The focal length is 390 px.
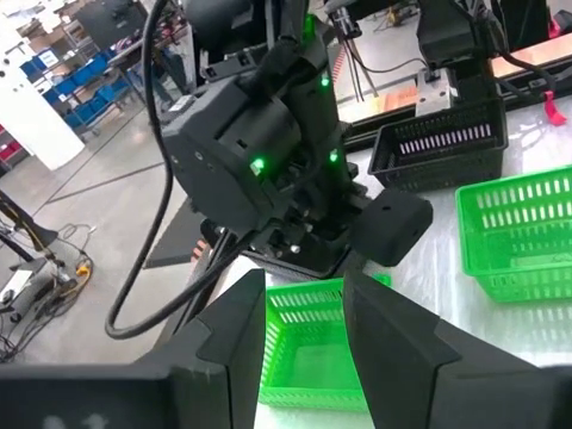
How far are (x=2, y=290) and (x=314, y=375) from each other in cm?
345.8

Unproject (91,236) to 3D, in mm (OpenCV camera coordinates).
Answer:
(-1679, 190, 3241)

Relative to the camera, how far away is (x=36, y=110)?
15.214ft

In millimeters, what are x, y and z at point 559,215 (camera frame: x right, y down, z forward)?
(256, 1, 369)

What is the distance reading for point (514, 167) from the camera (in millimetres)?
454

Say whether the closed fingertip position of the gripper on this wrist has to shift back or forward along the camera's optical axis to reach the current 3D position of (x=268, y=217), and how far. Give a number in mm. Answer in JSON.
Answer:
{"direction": "forward", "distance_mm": 124}

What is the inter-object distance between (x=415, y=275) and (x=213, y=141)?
28.8 centimetres

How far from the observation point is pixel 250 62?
8.84 inches

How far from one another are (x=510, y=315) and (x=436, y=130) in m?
0.278

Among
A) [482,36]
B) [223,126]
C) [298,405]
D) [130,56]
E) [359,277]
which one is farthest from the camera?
[130,56]

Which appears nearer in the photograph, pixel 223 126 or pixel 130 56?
pixel 223 126

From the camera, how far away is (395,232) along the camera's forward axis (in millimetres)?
269

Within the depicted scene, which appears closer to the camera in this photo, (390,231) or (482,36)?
(390,231)

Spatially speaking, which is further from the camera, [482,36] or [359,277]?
[482,36]

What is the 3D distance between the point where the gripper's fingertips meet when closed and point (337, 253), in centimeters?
29.7

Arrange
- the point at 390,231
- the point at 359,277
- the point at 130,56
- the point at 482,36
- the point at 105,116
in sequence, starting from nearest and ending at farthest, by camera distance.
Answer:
the point at 359,277 < the point at 390,231 < the point at 482,36 < the point at 130,56 < the point at 105,116

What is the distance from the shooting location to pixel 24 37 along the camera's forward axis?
4417 millimetres

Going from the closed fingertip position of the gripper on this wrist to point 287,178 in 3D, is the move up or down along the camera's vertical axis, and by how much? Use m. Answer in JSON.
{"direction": "up", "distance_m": 0.043}

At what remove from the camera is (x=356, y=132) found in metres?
0.677

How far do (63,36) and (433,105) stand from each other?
212.71 inches

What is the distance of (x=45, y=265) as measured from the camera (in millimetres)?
2928

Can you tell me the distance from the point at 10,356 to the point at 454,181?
2.869m

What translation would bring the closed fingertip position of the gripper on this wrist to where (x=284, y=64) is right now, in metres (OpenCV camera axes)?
(-0.007, -0.105, 0.110)

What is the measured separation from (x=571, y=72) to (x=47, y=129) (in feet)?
18.019

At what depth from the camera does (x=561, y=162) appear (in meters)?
0.428

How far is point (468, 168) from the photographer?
0.447 meters

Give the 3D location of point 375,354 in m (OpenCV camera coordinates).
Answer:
(0.019, 0.029, 0.081)
